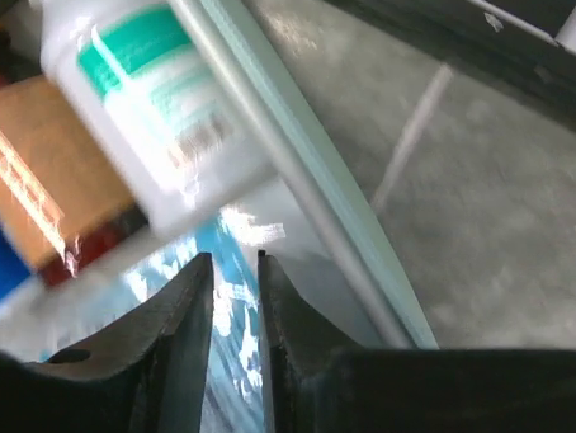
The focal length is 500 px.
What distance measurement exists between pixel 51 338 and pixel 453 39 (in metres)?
0.186

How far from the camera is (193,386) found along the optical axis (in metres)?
0.099

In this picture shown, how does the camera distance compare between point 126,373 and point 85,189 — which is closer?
point 126,373

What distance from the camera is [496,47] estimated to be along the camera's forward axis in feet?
0.491

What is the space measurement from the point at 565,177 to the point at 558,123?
0.061 feet

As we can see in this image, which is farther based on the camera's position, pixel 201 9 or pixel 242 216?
pixel 242 216

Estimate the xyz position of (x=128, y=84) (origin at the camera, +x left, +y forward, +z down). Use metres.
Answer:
(0.043, 0.130, -0.035)

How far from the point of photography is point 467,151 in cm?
17.7

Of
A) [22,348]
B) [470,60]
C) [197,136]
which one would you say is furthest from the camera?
[22,348]

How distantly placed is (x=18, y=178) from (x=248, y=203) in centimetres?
7.2

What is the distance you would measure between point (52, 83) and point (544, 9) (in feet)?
0.478

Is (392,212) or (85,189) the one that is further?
(392,212)

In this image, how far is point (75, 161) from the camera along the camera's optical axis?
144 mm

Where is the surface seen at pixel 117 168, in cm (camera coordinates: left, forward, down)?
(5.2, 14.7, -1.5)

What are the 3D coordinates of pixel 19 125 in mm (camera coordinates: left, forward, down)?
(78, 139, -27)

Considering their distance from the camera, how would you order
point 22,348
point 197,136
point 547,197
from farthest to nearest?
point 22,348
point 547,197
point 197,136

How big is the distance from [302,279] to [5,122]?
0.107 m

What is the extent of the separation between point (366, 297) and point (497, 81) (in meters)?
0.104

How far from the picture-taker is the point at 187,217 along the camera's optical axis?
142 millimetres

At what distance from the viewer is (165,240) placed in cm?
18.3

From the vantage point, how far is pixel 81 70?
134 millimetres

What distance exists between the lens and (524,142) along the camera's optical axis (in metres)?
0.174

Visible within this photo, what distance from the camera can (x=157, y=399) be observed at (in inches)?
2.57
